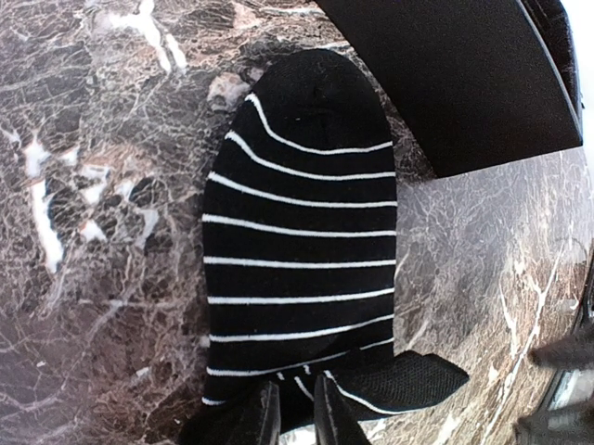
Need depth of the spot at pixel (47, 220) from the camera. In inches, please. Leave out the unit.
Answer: 2.9
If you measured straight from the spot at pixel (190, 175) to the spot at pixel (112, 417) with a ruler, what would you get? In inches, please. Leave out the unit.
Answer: 3.1
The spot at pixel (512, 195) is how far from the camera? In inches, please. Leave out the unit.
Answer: 7.6
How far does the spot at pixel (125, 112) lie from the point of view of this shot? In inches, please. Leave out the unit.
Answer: 3.3
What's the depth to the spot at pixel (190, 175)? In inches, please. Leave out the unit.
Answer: 3.7
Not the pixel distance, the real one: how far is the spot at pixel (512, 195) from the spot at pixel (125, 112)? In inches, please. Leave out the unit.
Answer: 9.4
